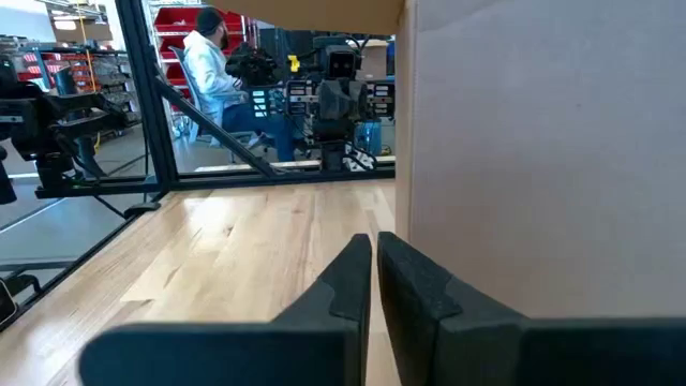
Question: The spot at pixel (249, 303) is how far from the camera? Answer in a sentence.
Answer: Relative to the camera, the spot at pixel (249, 303) sits at a depth of 15.2in.

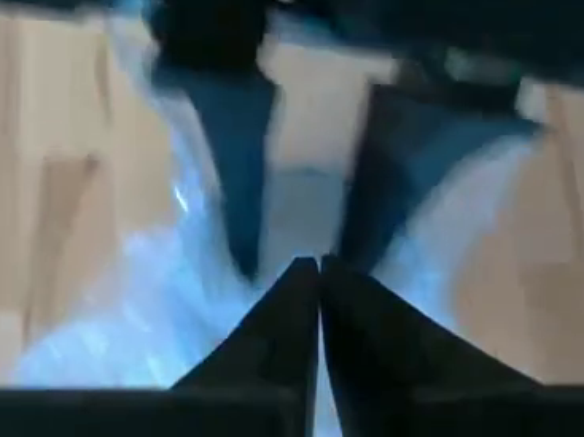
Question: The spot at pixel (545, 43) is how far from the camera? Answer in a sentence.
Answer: Relative to the camera, the spot at pixel (545, 43) sits at a depth of 3.3in.

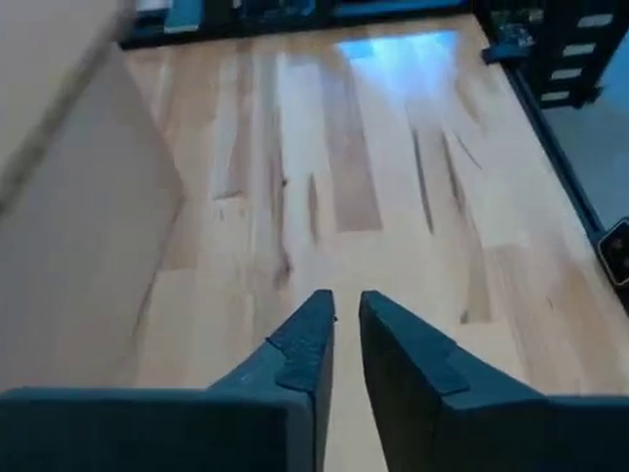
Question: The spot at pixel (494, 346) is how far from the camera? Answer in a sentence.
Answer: Relative to the camera, the spot at pixel (494, 346) sits at a depth of 13.2in.

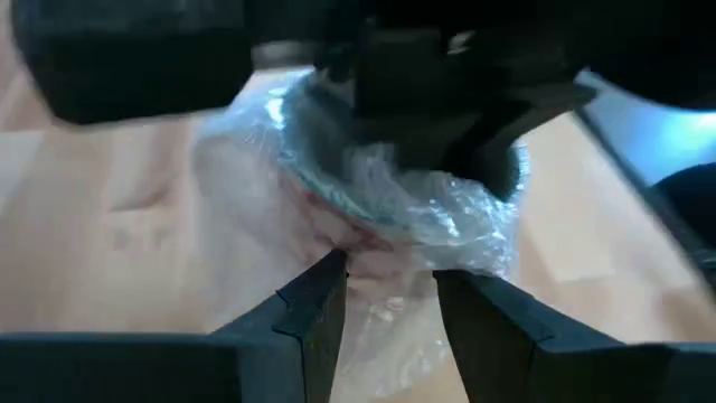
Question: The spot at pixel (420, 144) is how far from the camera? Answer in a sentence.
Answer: Relative to the camera, the spot at pixel (420, 144) sits at a depth of 3.8in.

